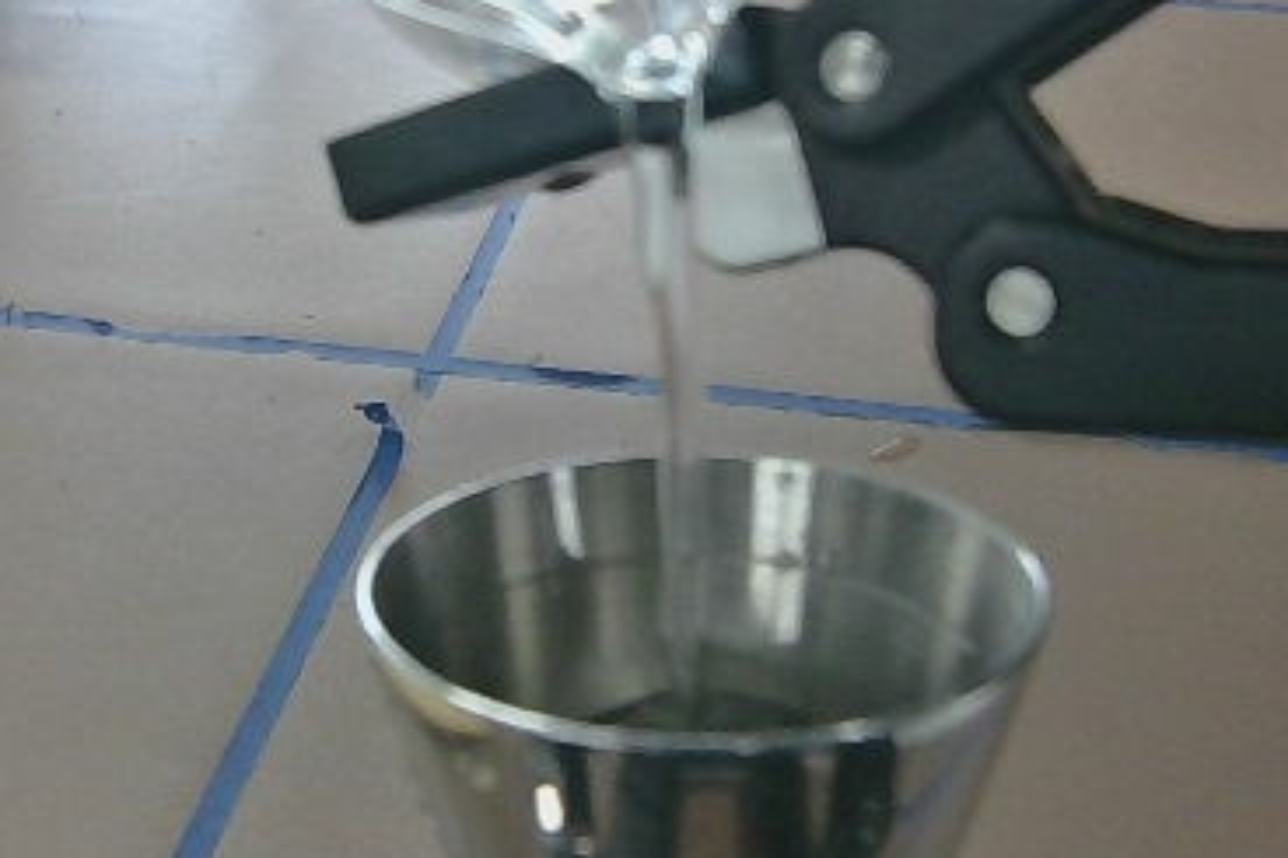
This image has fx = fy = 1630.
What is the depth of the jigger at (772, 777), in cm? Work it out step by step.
True span ≈ 6.3 cm
Edge pixels: (418, 777), (985, 777)
Span in the image = 985 - 418 = 567 px
Distance = focal length × true span / span in the image = 1630 × 6.3 / 567 = 18.1 cm
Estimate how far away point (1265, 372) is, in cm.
14.8
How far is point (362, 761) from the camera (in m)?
0.449
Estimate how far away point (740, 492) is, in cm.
21.3
